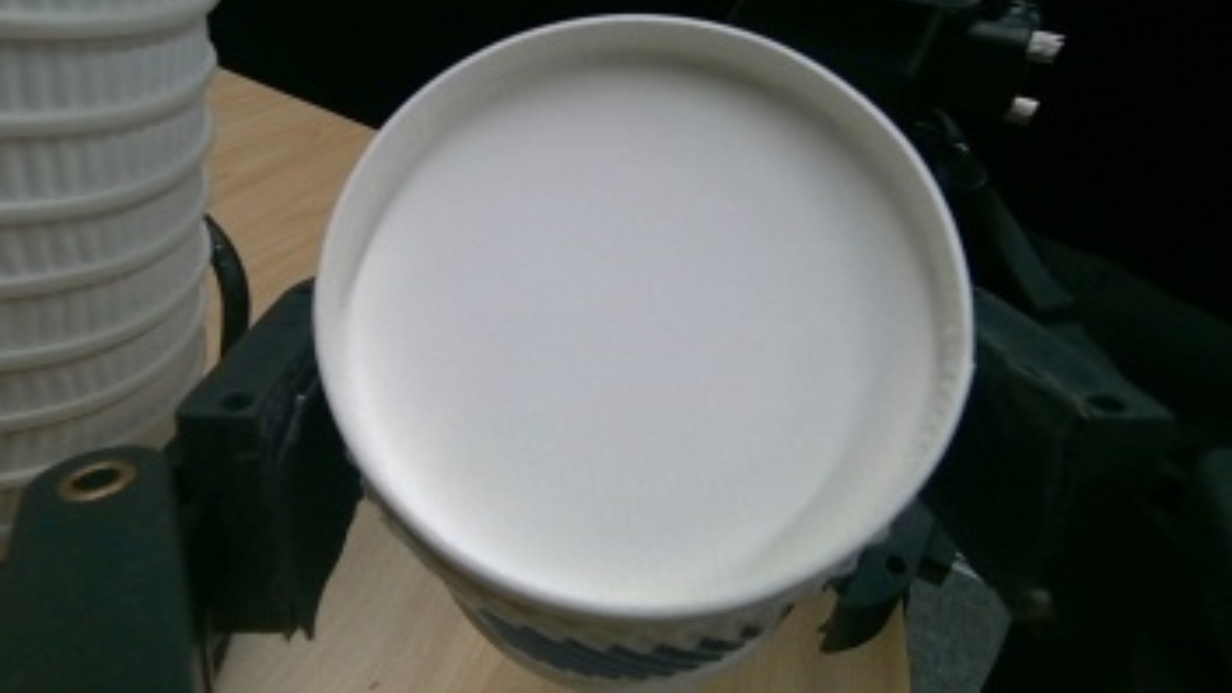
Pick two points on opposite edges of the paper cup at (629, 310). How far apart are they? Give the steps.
Physical size ≈ 5.8 cm
Edges: (435, 82), (846, 565)
Size in pixels = sqrt((846 - 435)^2 + (565 - 82)^2) = 634 px
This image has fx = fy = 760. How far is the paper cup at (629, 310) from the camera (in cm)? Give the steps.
Depth = focal length * physical size / size in pixels = 760 * 5.8 / 634 = 7.0 cm
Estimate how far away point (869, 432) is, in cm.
6.7
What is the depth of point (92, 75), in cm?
11.7
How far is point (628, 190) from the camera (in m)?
0.08
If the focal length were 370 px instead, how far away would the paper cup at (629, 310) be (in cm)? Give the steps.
Depth = focal length * physical size / size in pixels = 370 * 5.8 / 634 = 3.4 cm
